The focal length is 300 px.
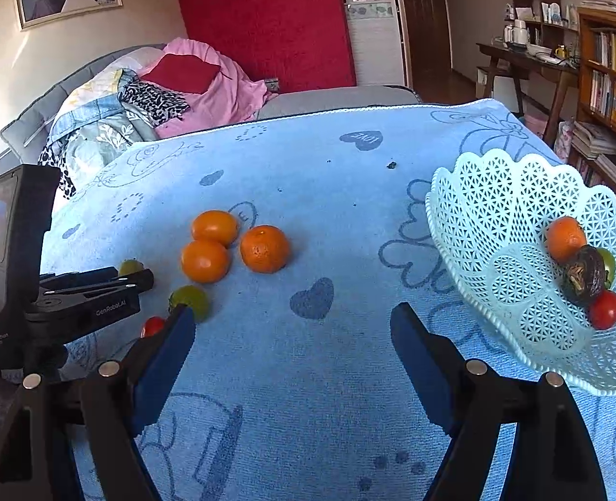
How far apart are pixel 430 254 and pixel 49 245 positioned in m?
0.491

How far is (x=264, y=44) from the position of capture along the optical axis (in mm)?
2524

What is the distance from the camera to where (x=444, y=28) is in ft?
12.215

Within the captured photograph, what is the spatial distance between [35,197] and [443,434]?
256 millimetres

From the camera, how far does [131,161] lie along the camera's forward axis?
0.500 meters

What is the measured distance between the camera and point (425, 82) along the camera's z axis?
3.481 m

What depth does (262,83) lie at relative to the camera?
6.506 feet

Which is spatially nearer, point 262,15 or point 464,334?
point 464,334

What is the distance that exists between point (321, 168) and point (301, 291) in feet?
0.594

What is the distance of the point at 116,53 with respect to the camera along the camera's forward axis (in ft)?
5.127

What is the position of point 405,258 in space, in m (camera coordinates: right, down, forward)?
(0.076, 0.007, 0.225)

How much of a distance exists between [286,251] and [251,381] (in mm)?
102

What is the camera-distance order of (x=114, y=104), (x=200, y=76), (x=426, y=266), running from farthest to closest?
(x=200, y=76), (x=114, y=104), (x=426, y=266)

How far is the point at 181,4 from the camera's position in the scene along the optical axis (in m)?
2.304

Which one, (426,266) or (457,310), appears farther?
(426,266)

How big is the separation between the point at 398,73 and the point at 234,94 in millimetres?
2117

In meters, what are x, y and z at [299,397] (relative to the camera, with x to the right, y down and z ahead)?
(-0.004, 0.087, 0.161)

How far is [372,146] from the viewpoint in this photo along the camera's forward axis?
37.4cm

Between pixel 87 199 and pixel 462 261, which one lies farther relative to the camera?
pixel 87 199

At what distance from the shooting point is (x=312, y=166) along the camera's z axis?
357 millimetres

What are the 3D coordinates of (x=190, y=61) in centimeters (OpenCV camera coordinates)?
(-76.4, -123.9, 157.7)

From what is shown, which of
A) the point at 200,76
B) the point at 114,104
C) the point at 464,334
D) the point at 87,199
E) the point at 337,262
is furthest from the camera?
the point at 200,76

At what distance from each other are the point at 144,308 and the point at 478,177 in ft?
0.979
